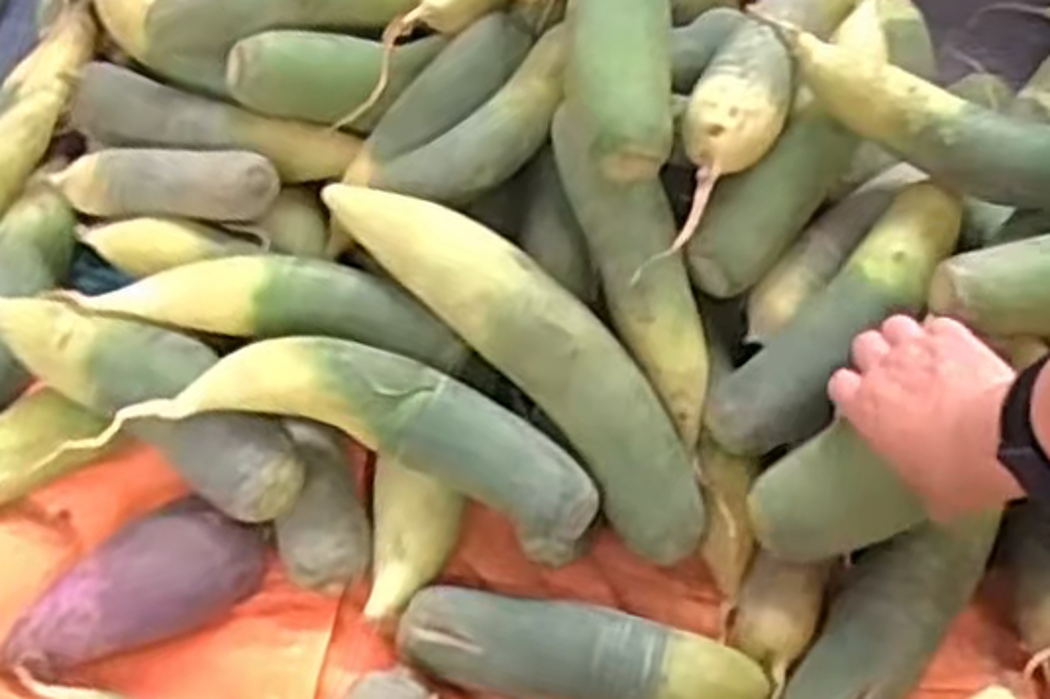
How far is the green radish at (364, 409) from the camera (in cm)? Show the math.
Edge pixels: (129, 405), (589, 531)
Physical size ≈ 26.3 cm
Apparent size = sqrt((589 - 129)^2 + (531 - 405)^2) = 477 px
Focal length ≈ 1260 px
Distance = focal length * physical size / apparent size = 1260 * 26.3 / 477 = 69.5 cm
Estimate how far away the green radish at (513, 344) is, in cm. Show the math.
Edge pixels: (343, 183), (683, 560)
Physical size ≈ 29.1 cm
Apparent size = sqrt((683 - 343)^2 + (560 - 183)^2) = 508 px
Distance = focal length * physical size / apparent size = 1260 * 29.1 / 508 = 72.2 cm
